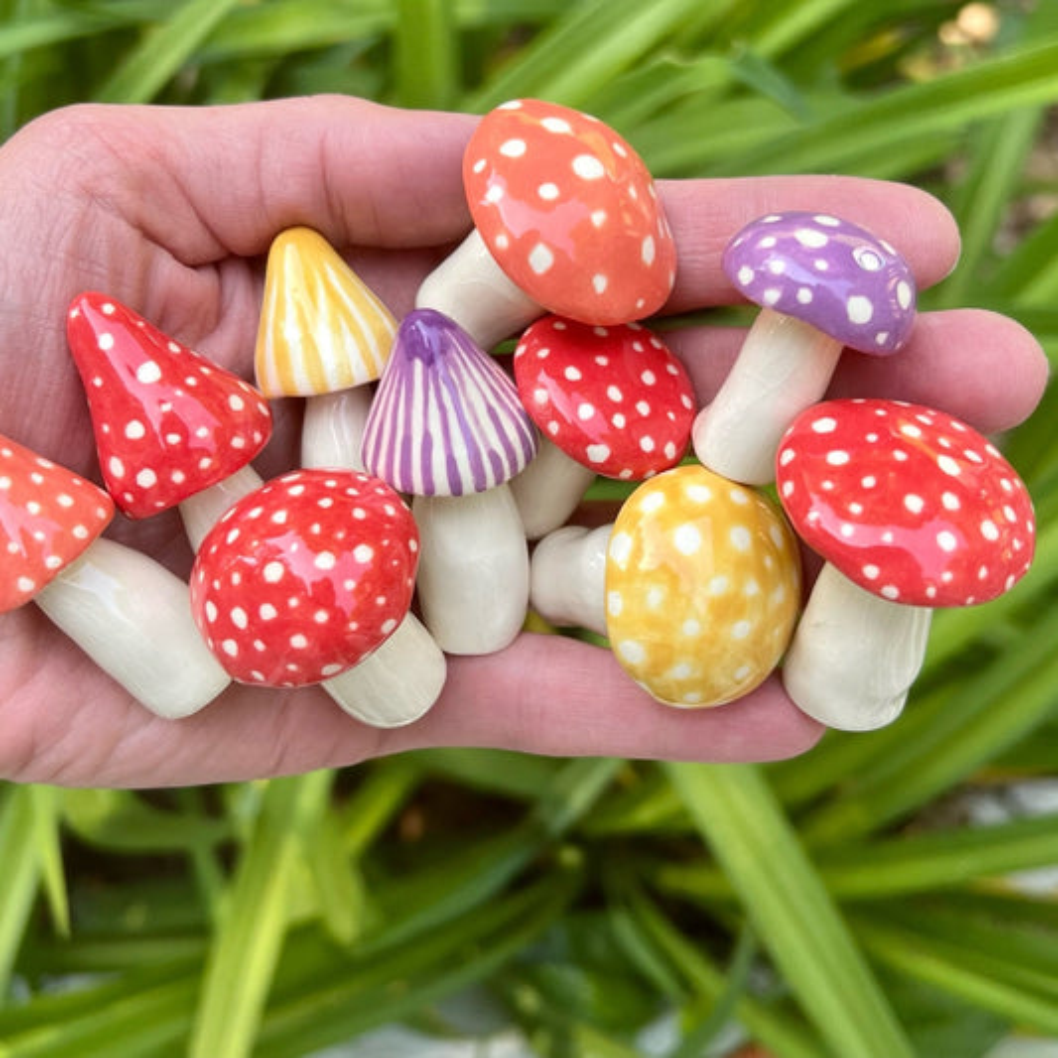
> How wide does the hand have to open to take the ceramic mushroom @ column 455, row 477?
0.021 m
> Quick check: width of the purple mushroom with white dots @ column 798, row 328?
0.023 m
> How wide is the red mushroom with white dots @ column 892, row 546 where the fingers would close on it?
0.029 m
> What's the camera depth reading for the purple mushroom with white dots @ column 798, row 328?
0.227 m
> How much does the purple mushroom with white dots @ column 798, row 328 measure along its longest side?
0.035 m
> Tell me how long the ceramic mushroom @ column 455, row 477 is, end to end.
0.045 m
